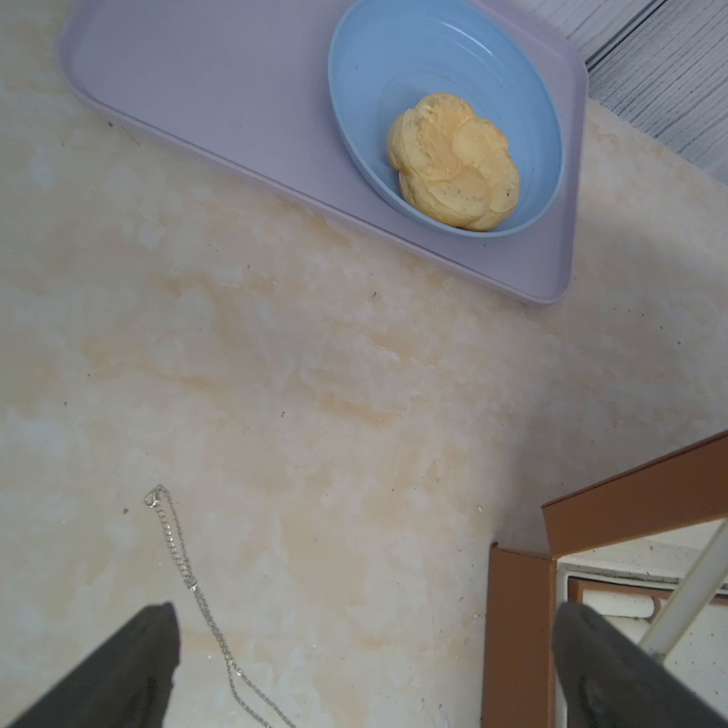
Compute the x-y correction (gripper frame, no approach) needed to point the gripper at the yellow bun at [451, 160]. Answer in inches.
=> 2.6 inches to the right and 3.6 inches up
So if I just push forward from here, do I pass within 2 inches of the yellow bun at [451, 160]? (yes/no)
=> No
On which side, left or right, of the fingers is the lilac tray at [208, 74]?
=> Left
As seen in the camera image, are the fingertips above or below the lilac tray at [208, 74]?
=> Below
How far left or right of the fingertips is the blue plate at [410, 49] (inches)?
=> 1.8 inches to the right
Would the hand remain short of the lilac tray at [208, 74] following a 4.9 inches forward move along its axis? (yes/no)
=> Yes
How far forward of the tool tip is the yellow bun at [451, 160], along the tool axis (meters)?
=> Approximately 0.248 meters
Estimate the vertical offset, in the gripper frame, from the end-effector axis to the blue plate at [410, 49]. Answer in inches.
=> 6.5 inches up
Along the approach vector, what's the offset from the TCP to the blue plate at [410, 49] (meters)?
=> Approximately 0.337 meters
